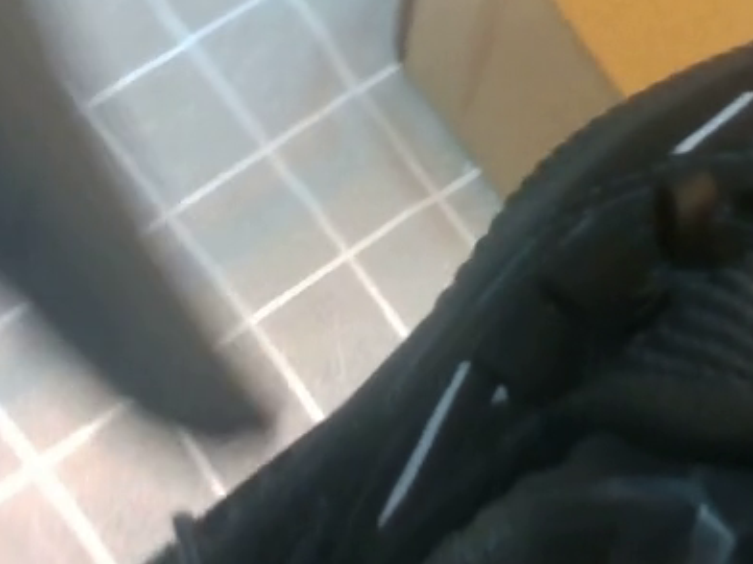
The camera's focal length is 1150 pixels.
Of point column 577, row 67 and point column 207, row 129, point column 577, row 67 is higher.
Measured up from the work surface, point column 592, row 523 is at 273 millimetres.
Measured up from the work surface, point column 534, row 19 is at 110 millimetres.
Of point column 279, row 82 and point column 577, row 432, point column 577, row 432 is higher.
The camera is 383 millimetres above the work surface.
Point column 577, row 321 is 261 millimetres above the work surface.
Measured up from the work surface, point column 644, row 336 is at 266 millimetres.
